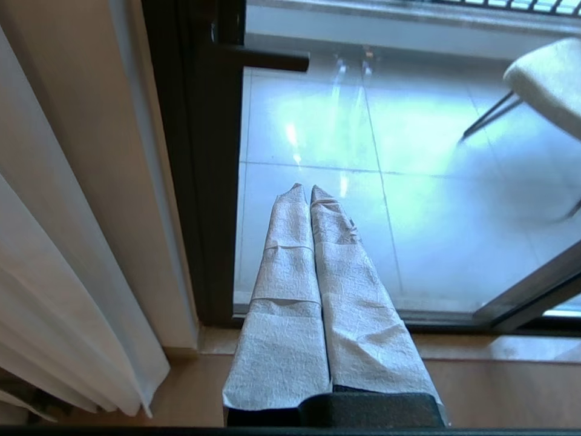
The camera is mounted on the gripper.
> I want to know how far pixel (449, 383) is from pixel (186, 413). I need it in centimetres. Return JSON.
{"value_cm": 78.3}
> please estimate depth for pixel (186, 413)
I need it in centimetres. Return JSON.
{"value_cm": 103.7}
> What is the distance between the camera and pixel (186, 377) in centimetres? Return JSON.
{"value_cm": 109.3}
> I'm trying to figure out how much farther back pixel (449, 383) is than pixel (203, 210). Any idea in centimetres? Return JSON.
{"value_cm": 56.5}
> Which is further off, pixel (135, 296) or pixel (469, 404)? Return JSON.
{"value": "pixel (469, 404)"}
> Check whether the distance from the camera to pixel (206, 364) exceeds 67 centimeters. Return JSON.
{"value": true}
